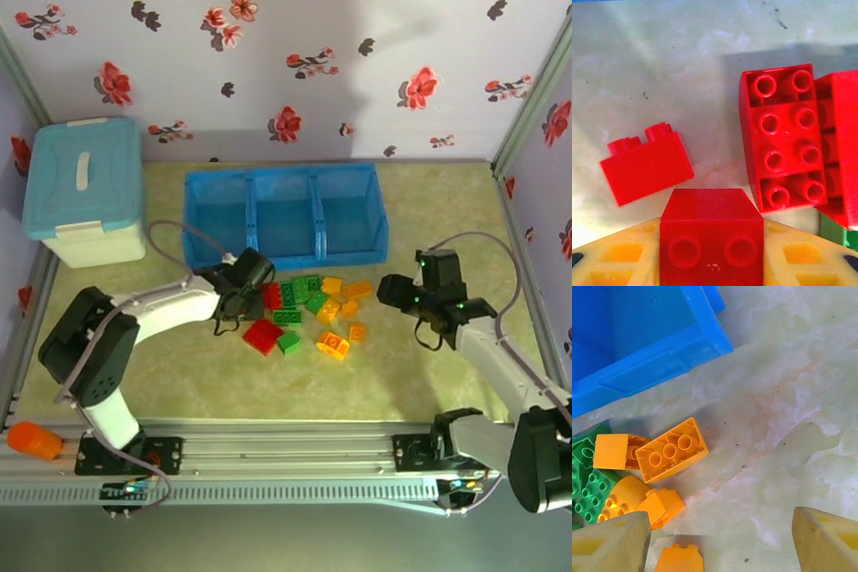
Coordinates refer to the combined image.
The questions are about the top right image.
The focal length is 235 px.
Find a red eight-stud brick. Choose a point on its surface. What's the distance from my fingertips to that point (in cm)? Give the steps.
Where the fingertips would meet: at (711, 216), depth ≈ 9.5 cm
Red eight-stud brick: at (786, 152), depth ≈ 10.2 cm
Ahead = object depth - fingertip depth = 10.2 - 9.5 = 0.7 cm
Right of the fingertips ≈ 3.3 cm
Down from the fingertips ≈ -2.6 cm
Total distance = sqrt(ahead^2 + right^2 + down^2) = sqrt(0.7^2 + 3.3^2 + (-2.6)^2) = 4.3 cm
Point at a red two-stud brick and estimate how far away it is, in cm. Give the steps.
Location: (646, 167)
Edge pixels: (606, 178), (683, 147)
Size in the image = sqrt((683 - 606)^2 + (178 - 147)^2) = 83 px
Physical size ≈ 3.2 cm
Depth = focal length * physical size / size in the image = 235 * 3.2 / 83 = 9.1 cm
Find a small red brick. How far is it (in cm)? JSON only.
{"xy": [711, 223], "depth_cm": 6.9}
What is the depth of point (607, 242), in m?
0.07
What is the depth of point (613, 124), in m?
0.12
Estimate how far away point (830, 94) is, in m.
0.10
